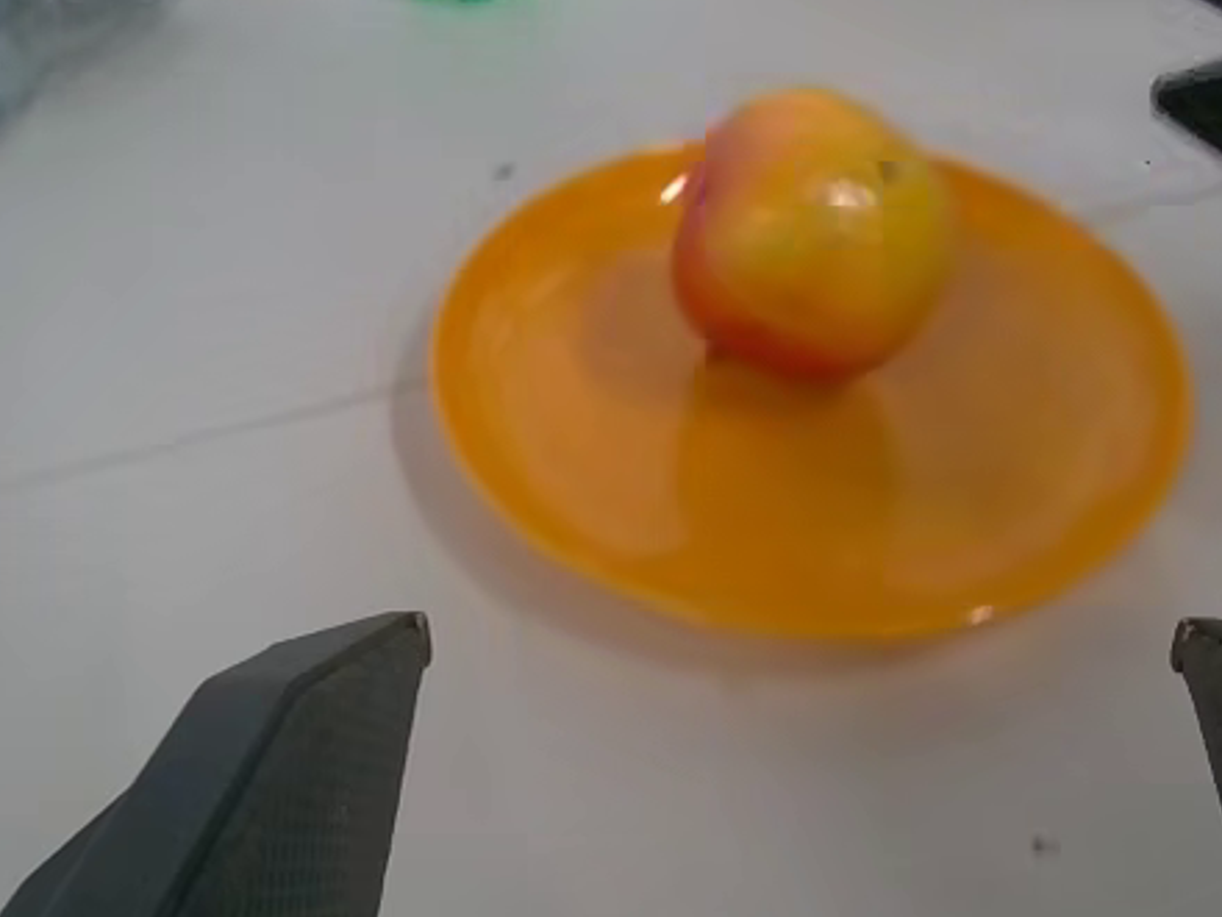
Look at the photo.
Input: The fruit: how wide?
Output: Best guess: 70 millimetres.
Input: How much distance lies between the fruit and the plate, point to point?
Output: Around 86 millimetres.
Input: What depth does the camera see the fruit at?
Output: The fruit sits about 260 millimetres away.
